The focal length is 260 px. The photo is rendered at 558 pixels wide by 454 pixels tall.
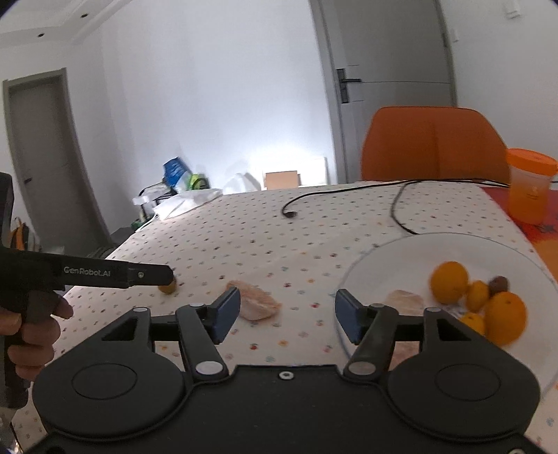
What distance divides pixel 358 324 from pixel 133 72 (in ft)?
8.104

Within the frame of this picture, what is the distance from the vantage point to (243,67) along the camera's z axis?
59.46 inches

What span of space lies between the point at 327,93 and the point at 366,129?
339 mm

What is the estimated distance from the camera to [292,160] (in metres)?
1.758

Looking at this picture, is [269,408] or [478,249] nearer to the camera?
[269,408]

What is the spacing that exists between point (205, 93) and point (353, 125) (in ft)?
3.546

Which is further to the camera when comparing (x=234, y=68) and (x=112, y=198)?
(x=112, y=198)

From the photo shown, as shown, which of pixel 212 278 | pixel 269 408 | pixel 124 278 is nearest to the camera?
pixel 269 408

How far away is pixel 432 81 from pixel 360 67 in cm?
48.4

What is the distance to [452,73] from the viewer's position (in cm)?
118.7

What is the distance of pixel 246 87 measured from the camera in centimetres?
158.0

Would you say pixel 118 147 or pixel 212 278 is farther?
pixel 118 147

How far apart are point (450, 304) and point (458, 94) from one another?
1.688 m

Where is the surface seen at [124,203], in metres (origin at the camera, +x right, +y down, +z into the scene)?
(-1.668, -0.285, 2.297)

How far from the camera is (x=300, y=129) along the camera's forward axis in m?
1.646

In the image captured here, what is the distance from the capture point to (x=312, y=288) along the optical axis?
0.876ft

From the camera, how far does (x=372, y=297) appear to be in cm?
21.1

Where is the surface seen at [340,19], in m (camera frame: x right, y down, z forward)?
(0.336, -1.327, 1.213)

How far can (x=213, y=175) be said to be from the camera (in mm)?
1945

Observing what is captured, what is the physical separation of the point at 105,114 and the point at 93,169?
665mm

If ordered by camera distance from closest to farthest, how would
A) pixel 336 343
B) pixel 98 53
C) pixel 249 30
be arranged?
pixel 336 343 < pixel 249 30 < pixel 98 53

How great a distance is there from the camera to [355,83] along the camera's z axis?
55.49 inches

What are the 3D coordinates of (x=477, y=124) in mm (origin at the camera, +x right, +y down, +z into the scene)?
(556, -311, 561)
